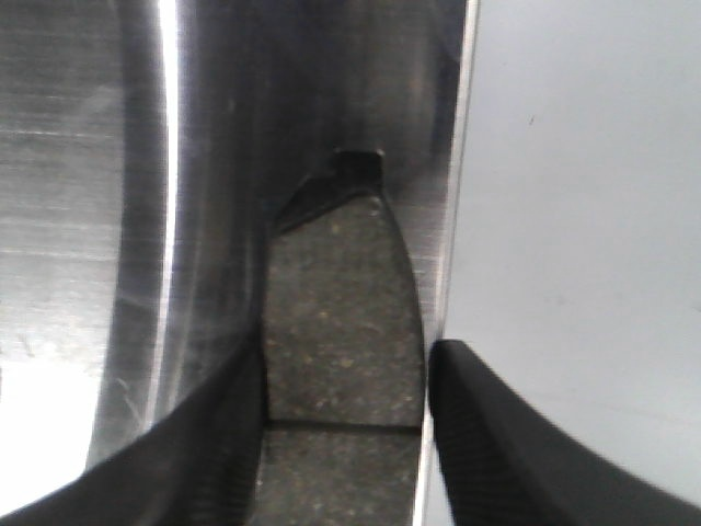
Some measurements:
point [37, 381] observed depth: 5.2 inches
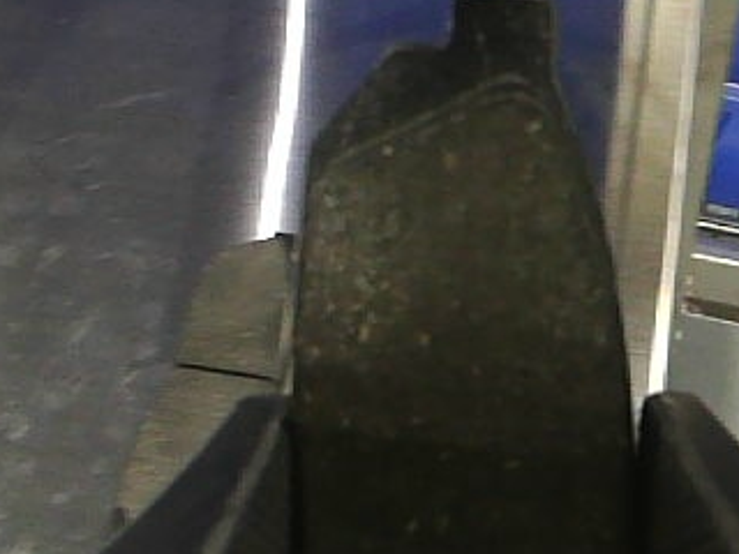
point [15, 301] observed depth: 15.4 inches
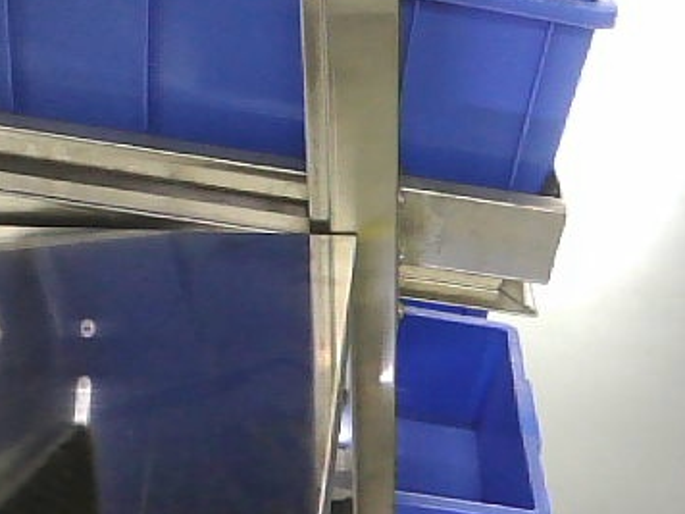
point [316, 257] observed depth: 26.7 inches
